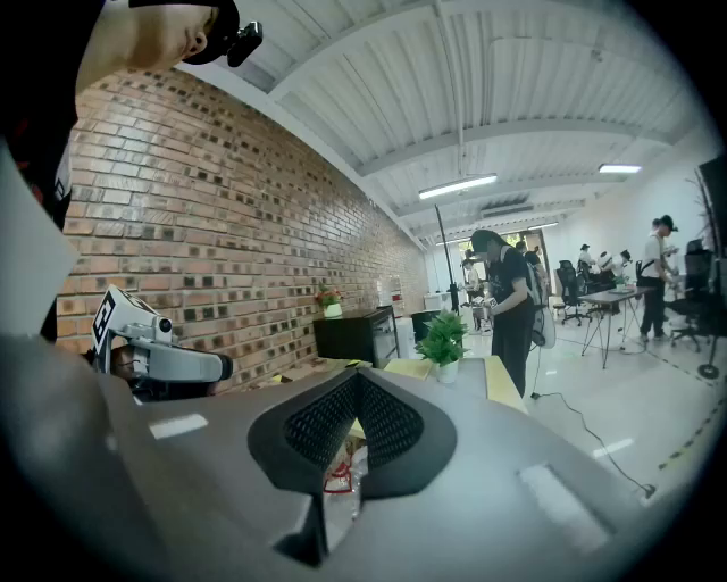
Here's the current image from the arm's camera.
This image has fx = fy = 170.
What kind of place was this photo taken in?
It was taken in a large indoor workspace with a brick wall, a white ceiling and a shiny pale floor.

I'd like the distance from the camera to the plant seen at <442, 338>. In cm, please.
63.4 centimeters

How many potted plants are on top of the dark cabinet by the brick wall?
There is one potted plant on top of the dark cabinet.

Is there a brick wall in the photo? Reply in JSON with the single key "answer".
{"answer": "yes"}

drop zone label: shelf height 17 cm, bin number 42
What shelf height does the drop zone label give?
The label gives a shelf height of 17 cm.

